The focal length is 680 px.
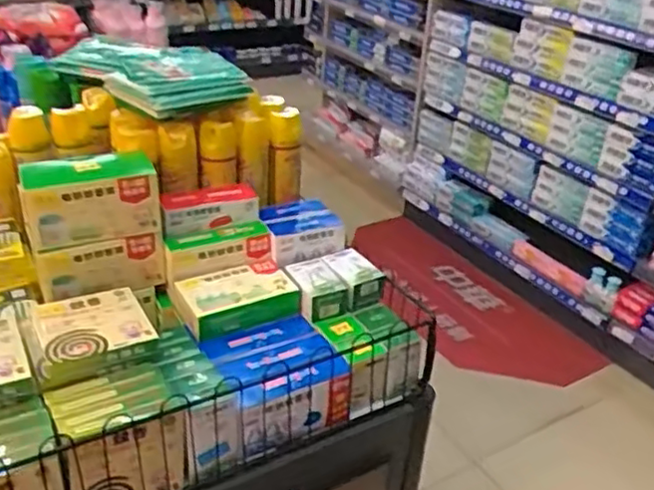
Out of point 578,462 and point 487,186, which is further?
point 487,186

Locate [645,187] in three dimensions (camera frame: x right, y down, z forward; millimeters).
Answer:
(1005, -181, 2143)

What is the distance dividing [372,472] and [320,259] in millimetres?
361

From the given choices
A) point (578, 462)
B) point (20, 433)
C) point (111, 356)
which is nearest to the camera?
point (20, 433)

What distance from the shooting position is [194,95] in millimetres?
1183

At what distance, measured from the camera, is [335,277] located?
1.158 meters

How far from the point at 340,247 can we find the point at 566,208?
1505 millimetres

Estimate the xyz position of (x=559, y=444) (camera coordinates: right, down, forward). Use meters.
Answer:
(0.709, 0.609, 2.068)

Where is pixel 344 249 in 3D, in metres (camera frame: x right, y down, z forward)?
(0.031, 0.008, 1.194)

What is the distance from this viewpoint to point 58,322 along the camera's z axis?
0.949 meters

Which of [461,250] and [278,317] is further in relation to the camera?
[461,250]

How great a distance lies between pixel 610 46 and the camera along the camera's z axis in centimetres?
216.0

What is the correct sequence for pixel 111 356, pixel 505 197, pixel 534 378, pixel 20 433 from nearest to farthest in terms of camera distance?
1. pixel 20 433
2. pixel 111 356
3. pixel 534 378
4. pixel 505 197

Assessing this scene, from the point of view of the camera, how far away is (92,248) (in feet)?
3.427

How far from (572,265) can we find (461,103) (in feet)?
2.647

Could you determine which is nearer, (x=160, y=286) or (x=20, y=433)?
(x=20, y=433)

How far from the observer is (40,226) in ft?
3.316

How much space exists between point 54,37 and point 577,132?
185.1cm

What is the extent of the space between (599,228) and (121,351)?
1.857 m

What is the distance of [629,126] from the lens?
2.142m

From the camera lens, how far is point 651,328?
220.8cm

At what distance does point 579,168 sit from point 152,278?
1.733 m

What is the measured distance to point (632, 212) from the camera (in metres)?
2.207
